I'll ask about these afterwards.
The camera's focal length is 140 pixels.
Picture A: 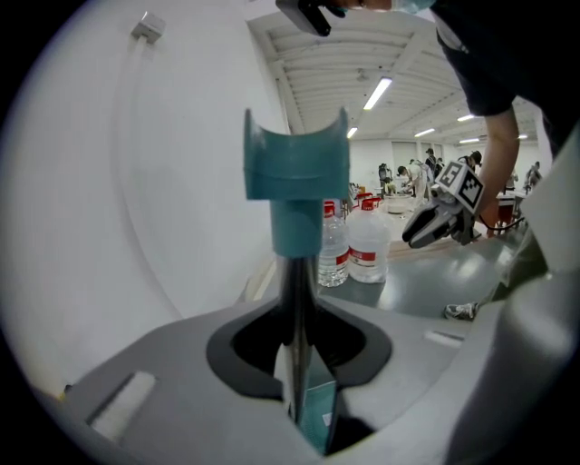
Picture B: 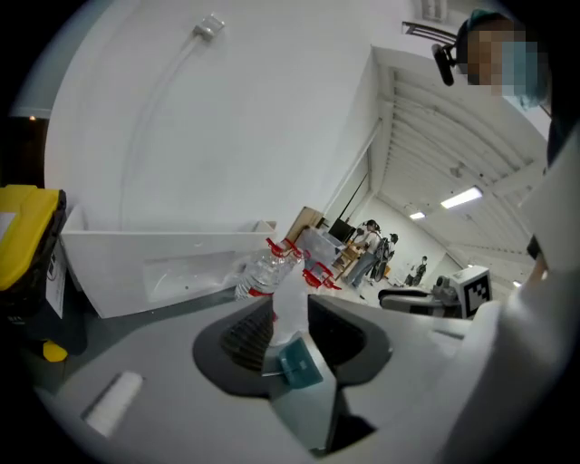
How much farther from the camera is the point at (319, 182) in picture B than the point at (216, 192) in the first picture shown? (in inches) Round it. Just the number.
35
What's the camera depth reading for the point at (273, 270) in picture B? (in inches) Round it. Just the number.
29
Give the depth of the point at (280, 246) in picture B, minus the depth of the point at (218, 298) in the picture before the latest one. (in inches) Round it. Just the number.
14
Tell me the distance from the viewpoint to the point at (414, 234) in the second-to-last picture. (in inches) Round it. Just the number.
10
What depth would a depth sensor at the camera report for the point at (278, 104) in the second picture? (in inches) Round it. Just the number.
21
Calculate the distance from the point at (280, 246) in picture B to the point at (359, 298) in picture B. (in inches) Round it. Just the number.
91
